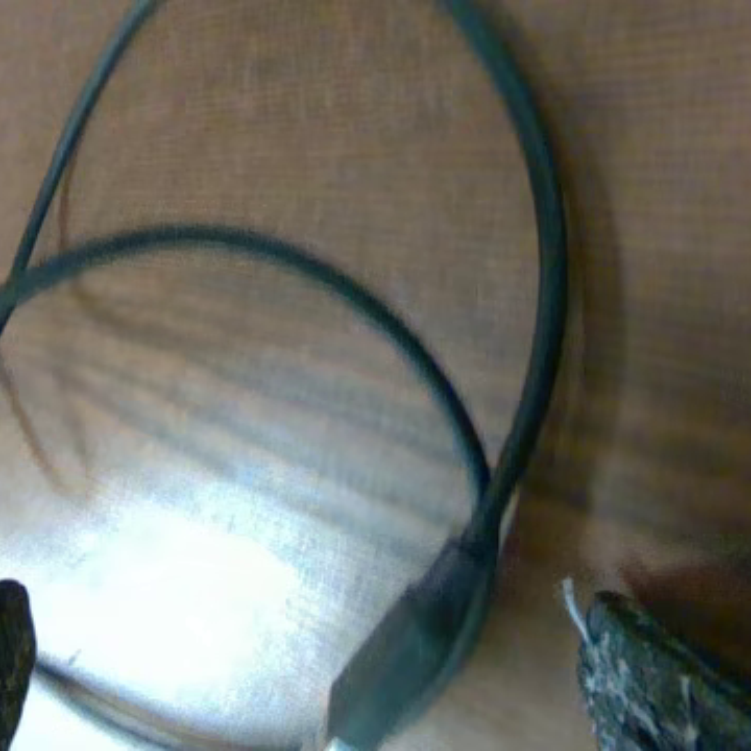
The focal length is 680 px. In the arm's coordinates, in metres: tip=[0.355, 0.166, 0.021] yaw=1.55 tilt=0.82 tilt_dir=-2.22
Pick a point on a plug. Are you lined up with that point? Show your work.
Plug: at (409, 658)
Going straight down, the gripper lands at: (423, 577)
Offset right in the picture ≈ -0.002 m
Offset up in the picture ≈ -0.014 m
Picture right, in the arm's axes = (cos(yaw), sin(yaw)) = (cos(1.55), sin(1.55)) = (0.021, 1.000)
Picture up, in the arm's axes = (-sin(yaw), cos(yaw)) = (-1.000, 0.021)
Move = offset right * picture right + offset up * picture up = -0.002 * (0.021, 1.000) + (-0.014) * (-1.000, 0.021) = (0.014, -0.002) m
New position = tip + move = (0.355, 0.166) + (0.014, -0.002) = (0.369, 0.164) m
Length of the move = sqrt(0.014^2 + (-0.002)^2) = 0.014 m
Lined up (within 0.02 m)? 0.014 < 0.02, so yes
